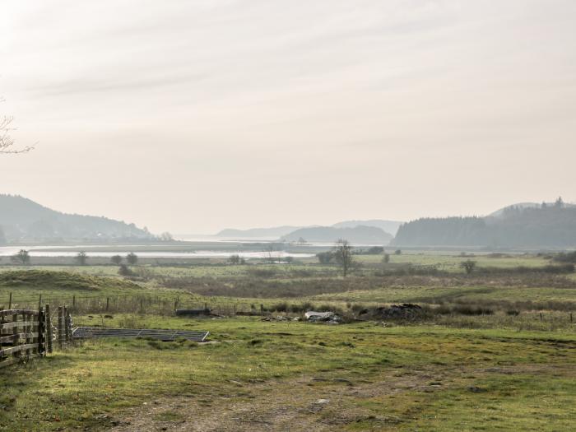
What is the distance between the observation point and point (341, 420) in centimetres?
2331

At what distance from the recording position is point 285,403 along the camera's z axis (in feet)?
84.5

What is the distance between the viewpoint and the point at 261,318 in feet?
211

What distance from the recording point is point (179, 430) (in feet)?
67.9

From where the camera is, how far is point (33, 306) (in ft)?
221

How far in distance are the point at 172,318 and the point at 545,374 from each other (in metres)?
38.3

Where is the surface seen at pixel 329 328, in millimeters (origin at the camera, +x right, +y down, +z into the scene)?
(3787, 10275, 56125)

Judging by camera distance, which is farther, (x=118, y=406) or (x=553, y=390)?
(x=553, y=390)

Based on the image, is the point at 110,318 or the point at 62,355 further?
the point at 110,318

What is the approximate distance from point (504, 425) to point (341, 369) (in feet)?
45.9

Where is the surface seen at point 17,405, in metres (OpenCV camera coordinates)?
(-9.64, 6.75, 21.95)

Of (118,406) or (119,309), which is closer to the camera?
(118,406)

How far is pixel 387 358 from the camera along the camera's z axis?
131 ft

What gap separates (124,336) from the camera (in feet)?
148

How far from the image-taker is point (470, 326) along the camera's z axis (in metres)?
60.8

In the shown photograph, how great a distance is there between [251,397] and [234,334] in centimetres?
2244

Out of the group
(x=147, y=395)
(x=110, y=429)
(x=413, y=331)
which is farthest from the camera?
(x=413, y=331)

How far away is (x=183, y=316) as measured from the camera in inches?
2564

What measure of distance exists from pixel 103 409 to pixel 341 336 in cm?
2947

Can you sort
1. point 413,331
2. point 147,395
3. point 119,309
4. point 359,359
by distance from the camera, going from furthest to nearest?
point 119,309
point 413,331
point 359,359
point 147,395

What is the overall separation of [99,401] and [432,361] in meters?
23.2

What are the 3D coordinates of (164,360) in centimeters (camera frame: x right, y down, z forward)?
(-716, 832, 3559)

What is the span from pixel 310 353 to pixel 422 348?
933cm
